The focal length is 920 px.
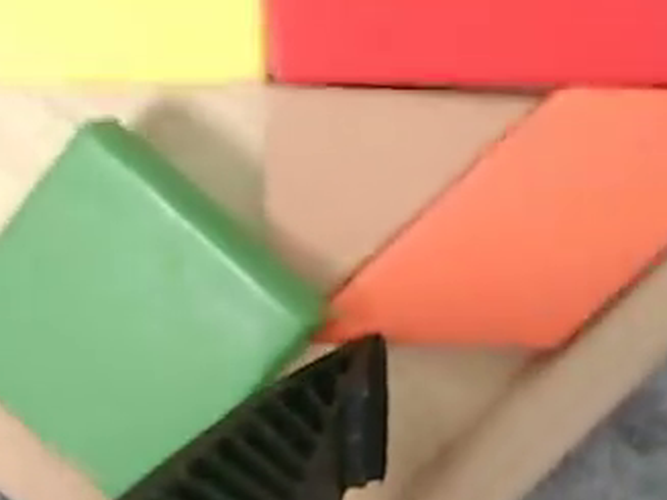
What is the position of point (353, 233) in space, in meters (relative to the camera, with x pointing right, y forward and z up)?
(0.003, 0.121, 0.002)

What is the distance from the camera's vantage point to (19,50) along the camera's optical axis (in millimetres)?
118

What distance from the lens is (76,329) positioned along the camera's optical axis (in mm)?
118

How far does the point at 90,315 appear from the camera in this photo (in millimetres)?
118

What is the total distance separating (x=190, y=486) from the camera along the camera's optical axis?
9.8 cm

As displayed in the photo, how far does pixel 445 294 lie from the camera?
0.121 m

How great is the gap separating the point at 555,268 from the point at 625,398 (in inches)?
1.13

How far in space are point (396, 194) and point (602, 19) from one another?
34 mm

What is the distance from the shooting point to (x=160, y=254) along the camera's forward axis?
0.377 feet

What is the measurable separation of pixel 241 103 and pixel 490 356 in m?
0.048

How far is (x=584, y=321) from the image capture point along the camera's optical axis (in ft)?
0.403

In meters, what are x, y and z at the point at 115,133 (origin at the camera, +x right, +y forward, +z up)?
(-0.027, 0.116, 0.014)

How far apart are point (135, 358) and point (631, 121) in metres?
0.069

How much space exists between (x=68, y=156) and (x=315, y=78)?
0.101 ft

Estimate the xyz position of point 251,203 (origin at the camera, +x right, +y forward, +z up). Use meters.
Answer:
(-0.011, 0.122, 0.006)

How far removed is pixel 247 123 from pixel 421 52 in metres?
0.024

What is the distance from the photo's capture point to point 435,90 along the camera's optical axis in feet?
0.382

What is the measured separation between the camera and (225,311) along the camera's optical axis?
11.6 centimetres
